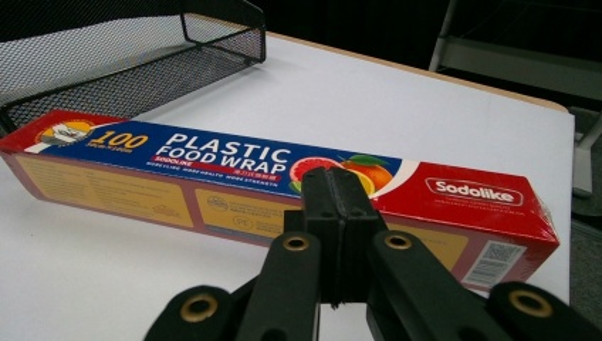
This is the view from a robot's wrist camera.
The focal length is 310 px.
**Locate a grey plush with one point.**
I don't see a grey plush.

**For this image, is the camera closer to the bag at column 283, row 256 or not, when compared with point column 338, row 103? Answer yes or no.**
I don't see the bag anywhere in the frame.

